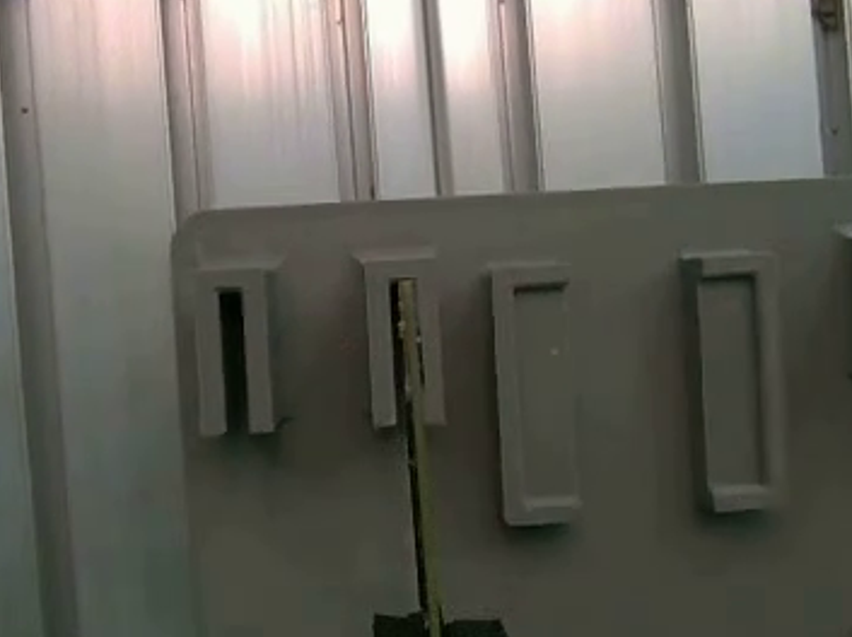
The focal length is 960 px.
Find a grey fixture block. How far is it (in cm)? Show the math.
Position in the image: (730, 288)
Edges: (729, 254), (744, 509)
Size in pixels = sqrt((744 - 729)^2 + (509 - 254)^2) = 255 px
Real size ≈ 5.7 cm
Depth = focal length * real size / size in pixels = 960 * 5.7 / 255 = 21.5 cm
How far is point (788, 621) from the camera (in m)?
0.226
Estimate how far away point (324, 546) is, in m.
0.222
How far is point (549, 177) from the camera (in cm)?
23.1
